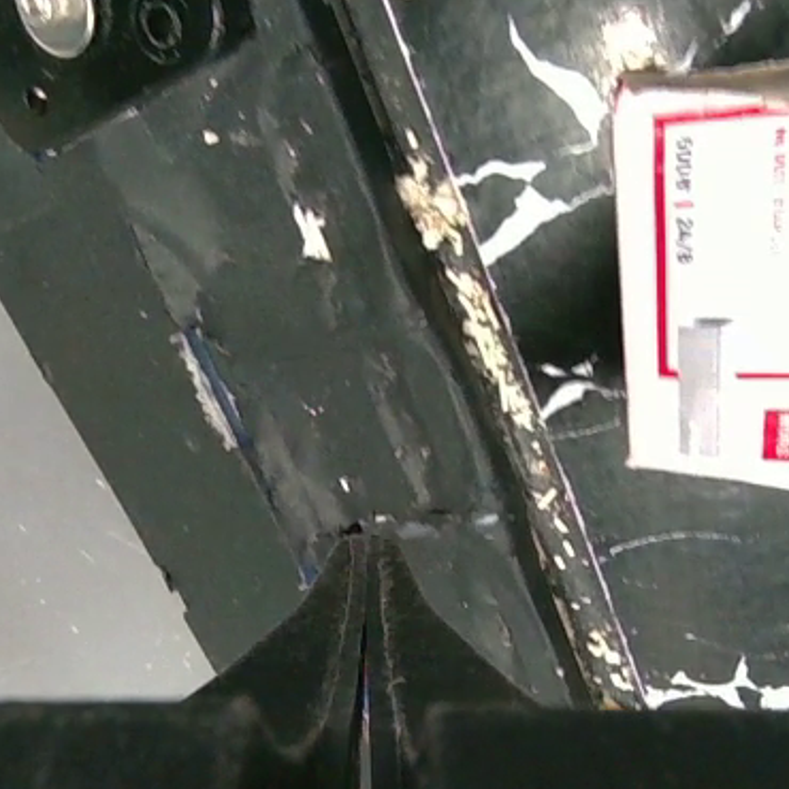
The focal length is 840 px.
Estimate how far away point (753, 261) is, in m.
0.127
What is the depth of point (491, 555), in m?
0.201
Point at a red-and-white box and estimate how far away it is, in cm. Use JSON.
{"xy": [755, 171], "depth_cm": 12.1}
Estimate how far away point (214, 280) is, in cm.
19.5
